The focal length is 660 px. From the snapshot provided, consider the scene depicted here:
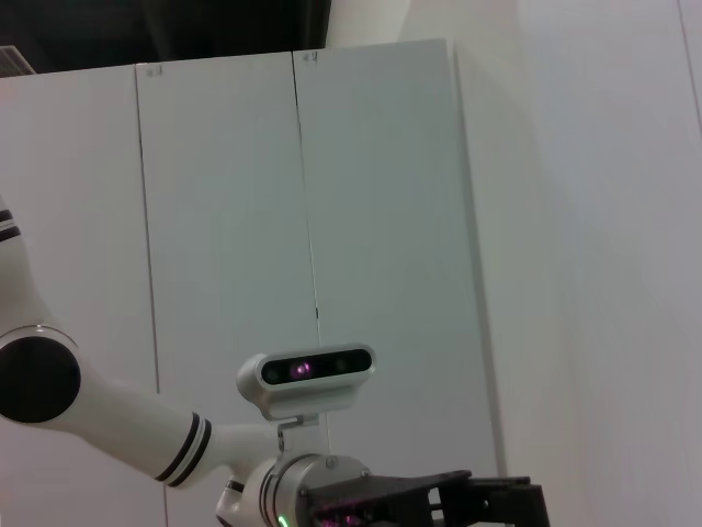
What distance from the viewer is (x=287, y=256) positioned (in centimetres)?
118.4

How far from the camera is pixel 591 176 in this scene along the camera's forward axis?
81.2cm

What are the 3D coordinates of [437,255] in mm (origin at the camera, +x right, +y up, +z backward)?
(141, 19, -1192)

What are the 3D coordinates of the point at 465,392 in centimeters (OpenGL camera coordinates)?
(19.0, -22.5, -118.0)

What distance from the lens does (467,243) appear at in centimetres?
120.1

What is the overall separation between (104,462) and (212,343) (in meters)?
0.293

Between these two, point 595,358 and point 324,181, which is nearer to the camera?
point 595,358

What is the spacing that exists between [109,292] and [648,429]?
877mm

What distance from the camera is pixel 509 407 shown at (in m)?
1.129

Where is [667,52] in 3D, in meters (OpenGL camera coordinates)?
(0.303, 0.209, -0.658)

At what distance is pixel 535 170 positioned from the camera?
94.8 centimetres

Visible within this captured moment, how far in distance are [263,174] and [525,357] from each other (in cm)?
54.9

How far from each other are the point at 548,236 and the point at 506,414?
36.4 centimetres

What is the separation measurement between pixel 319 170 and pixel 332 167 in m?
0.024

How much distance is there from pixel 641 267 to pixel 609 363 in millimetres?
143

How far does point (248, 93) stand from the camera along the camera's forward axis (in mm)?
1193

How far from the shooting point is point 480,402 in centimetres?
117.9

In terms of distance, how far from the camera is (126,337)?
1.164 metres

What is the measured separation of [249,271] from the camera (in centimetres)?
118.0

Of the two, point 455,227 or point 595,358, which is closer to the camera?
point 595,358
